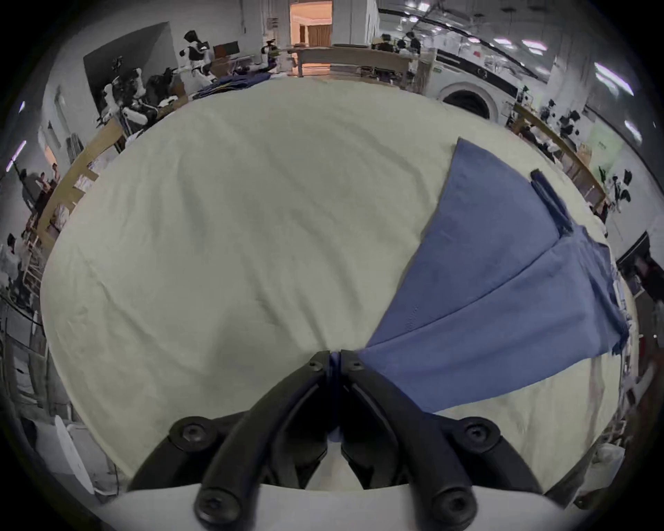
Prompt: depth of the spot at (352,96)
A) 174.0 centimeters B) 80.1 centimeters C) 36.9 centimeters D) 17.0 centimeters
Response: C) 36.9 centimeters

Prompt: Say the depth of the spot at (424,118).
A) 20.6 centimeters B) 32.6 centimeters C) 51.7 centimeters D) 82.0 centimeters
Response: B) 32.6 centimeters

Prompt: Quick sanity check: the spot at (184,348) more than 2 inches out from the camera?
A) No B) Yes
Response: B) Yes

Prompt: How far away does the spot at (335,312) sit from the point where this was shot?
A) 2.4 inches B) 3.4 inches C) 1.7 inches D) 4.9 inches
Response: D) 4.9 inches

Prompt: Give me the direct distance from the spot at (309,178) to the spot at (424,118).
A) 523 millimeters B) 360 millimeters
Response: B) 360 millimeters

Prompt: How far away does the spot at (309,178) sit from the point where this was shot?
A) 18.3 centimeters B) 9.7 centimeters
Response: A) 18.3 centimeters

